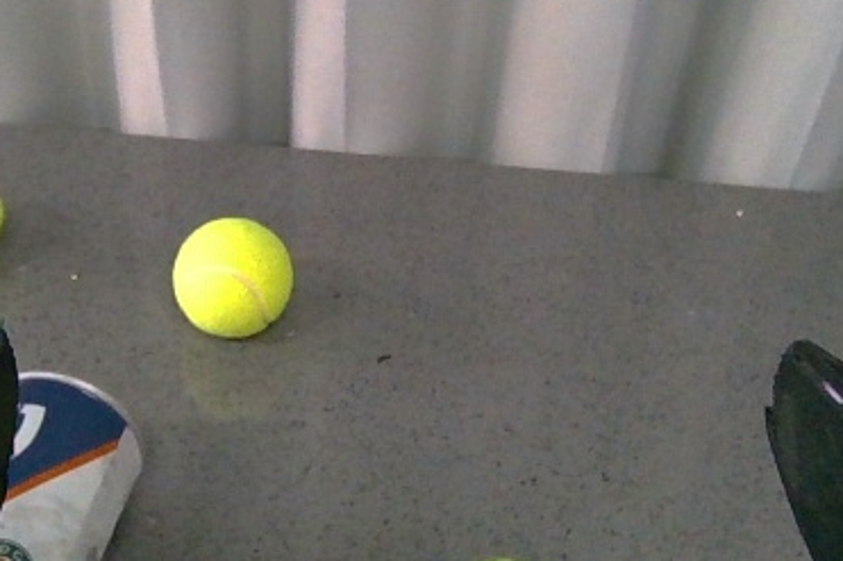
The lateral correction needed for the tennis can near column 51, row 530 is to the left.
